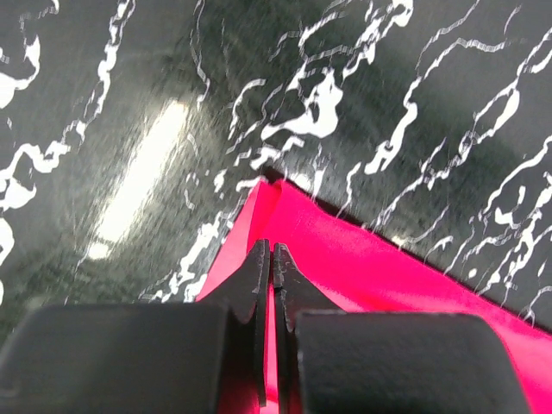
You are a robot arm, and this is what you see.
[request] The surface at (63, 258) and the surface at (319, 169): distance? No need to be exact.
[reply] 7in.
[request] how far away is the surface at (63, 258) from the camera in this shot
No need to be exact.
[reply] 9in.
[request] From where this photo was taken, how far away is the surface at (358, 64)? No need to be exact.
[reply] 8in.
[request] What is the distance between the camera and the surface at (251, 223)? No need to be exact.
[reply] 9in.
